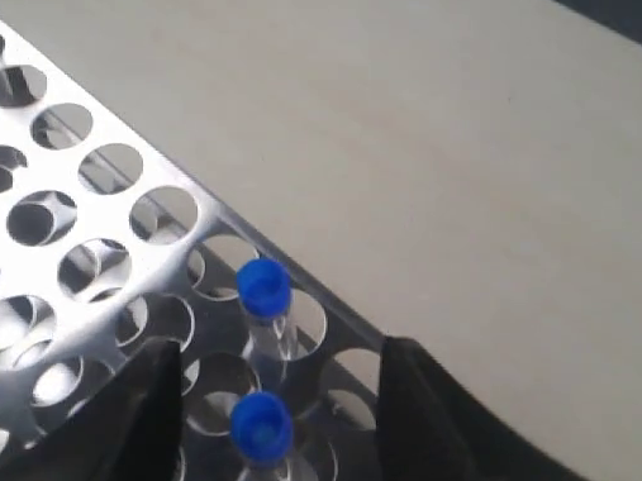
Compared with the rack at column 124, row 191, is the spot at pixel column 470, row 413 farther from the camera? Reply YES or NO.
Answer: NO
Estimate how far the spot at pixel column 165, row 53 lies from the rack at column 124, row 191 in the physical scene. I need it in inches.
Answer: 7.5 inches
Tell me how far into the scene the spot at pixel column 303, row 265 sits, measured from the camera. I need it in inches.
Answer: 11.4 inches
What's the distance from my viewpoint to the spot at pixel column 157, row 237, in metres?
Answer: 0.203 metres
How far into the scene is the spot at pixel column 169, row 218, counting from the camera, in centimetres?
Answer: 20.5 centimetres
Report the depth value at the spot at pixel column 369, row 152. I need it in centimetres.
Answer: 33.1 centimetres
